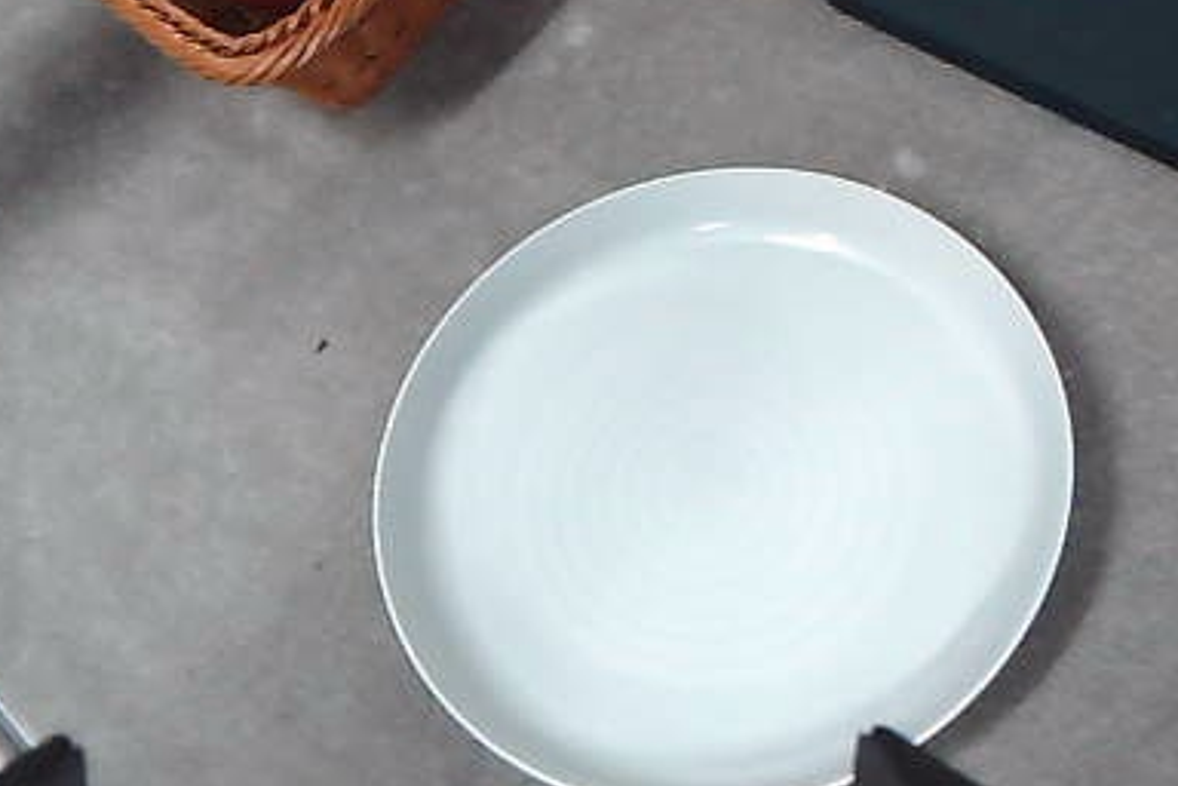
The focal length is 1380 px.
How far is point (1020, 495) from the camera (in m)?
0.35
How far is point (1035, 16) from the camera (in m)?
0.40
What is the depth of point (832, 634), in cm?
35.2
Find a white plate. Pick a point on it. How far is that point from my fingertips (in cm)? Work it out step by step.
Where the fingertips would meet: at (480, 776), depth ≈ 12.3 cm
White plate: at (725, 483), depth ≈ 37.9 cm
Forward = object depth − fingertip depth = 37.9 − 12.3 = 25.6 cm
Right of the fingertips ≈ 6.9 cm
Down from the fingertips ≈ -1.9 cm
Distance = √(forward² + right² + down²) = √(25.6² + 6.9² + (-1.9)²) = 26.6 cm
